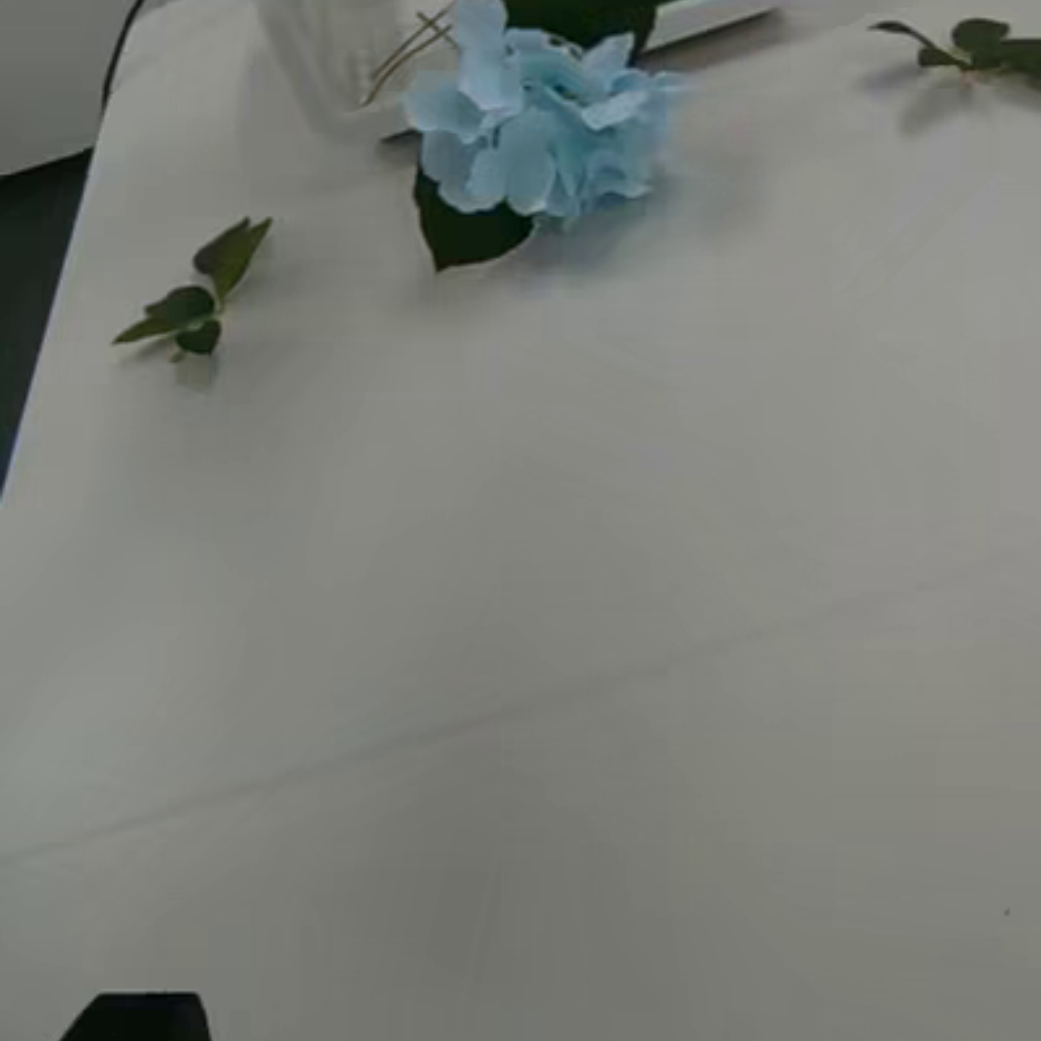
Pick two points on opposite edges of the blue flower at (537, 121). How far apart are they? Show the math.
Actual size ≈ 14.3 cm
Opposite edges: (414, 84), (656, 158)
Size in pixels = √((656 - 414)² + (158 - 84)²) = 253 px
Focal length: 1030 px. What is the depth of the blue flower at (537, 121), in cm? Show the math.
Depth = focal length · actual size / size in pixels = 1030 · 14.3 / 253 = 58.2 cm
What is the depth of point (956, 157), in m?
0.569
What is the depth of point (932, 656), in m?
0.385
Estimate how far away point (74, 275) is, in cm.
70.6
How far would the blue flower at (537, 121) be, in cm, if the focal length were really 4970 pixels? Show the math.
Depth = focal length · actual size / size in pixels = 4970 · 14.3 / 253 = 280.9 cm
